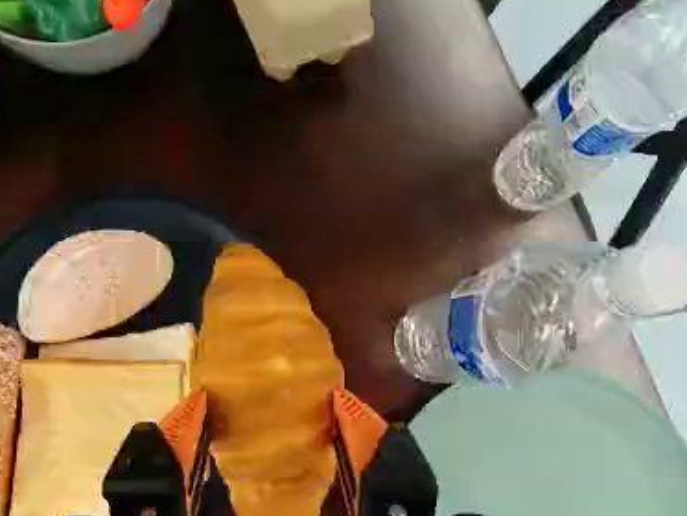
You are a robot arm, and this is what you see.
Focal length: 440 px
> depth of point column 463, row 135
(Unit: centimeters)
40.8cm
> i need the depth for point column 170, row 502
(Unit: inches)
4.4in
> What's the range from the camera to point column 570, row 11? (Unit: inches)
57.1in
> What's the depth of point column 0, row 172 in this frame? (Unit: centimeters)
32.6cm
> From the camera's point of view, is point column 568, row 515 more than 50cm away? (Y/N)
N
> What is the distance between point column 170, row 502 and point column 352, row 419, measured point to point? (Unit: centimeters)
7.0cm
